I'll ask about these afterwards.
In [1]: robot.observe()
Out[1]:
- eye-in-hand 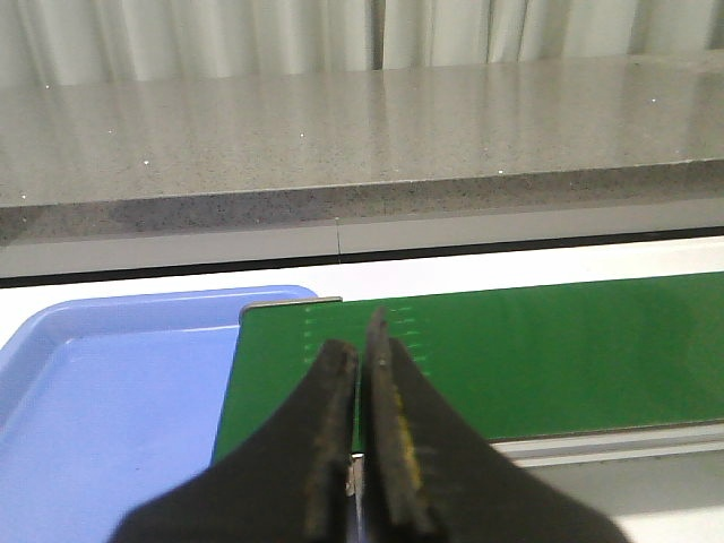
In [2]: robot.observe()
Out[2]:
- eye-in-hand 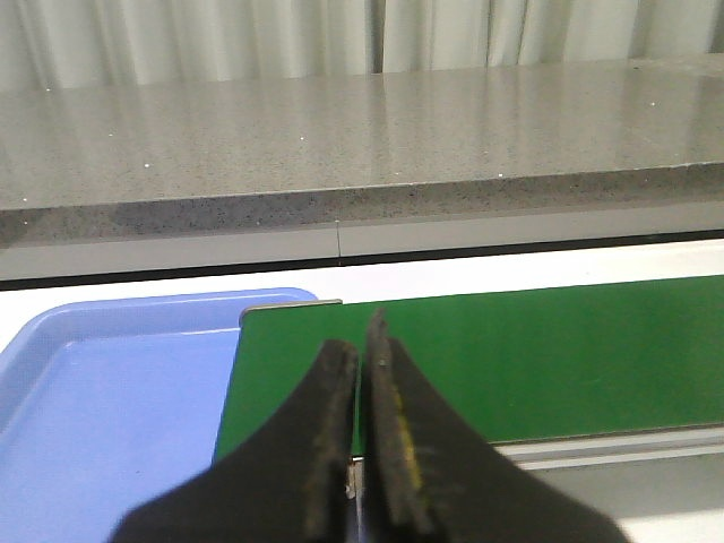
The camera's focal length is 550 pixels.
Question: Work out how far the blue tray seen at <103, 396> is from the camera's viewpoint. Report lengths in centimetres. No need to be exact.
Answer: 45 cm

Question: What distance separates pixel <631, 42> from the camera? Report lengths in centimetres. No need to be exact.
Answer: 111 cm

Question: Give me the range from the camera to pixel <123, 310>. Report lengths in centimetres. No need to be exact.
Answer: 51 cm

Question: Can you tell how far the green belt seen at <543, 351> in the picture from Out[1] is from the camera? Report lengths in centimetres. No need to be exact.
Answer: 37 cm

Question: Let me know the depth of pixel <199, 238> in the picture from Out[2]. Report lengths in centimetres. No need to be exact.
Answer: 61 cm

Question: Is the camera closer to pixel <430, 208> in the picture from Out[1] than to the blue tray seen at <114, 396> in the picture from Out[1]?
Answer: nope

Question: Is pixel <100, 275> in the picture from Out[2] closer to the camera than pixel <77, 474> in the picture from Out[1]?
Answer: nope

